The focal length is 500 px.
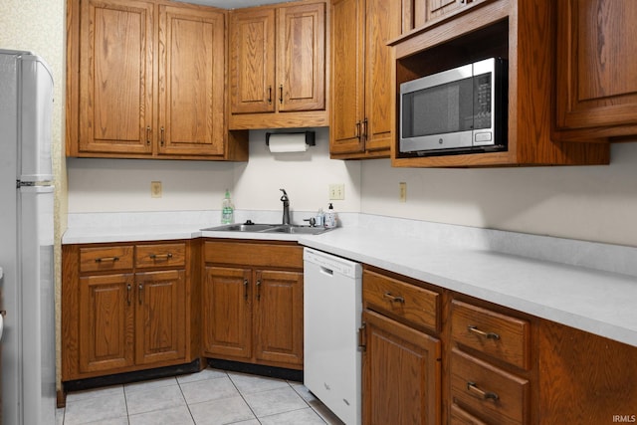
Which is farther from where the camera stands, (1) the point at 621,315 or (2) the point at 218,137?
(2) the point at 218,137

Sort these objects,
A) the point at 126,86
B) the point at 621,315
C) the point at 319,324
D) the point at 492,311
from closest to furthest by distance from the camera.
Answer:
the point at 621,315 < the point at 492,311 < the point at 319,324 < the point at 126,86

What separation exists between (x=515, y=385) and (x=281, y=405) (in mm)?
1555

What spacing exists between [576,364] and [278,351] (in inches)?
73.7

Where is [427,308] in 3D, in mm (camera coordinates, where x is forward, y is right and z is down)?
(1697, 374, 328)

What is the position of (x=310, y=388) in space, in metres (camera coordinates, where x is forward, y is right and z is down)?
(2.62, -0.04, 0.93)

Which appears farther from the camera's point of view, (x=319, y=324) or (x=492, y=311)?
(x=319, y=324)

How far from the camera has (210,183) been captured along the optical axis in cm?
355

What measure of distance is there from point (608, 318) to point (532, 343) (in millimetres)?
228

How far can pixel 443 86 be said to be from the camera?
1.93 metres

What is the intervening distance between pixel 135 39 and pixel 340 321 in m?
2.12

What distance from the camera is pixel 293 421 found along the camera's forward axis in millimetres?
2424

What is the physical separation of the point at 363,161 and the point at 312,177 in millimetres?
384

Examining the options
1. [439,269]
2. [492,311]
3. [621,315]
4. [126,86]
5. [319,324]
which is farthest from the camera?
[126,86]

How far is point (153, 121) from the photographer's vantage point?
10.1 feet

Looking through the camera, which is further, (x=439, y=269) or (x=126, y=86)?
(x=126, y=86)

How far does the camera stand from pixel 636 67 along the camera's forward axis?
53.4 inches

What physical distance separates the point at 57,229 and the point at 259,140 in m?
1.43

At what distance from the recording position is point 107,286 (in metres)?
2.77

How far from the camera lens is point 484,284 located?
4.87 ft

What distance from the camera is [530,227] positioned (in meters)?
2.01

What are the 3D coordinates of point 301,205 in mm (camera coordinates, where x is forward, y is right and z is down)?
(3418, -120, -48)

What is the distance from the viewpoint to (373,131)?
2.58m
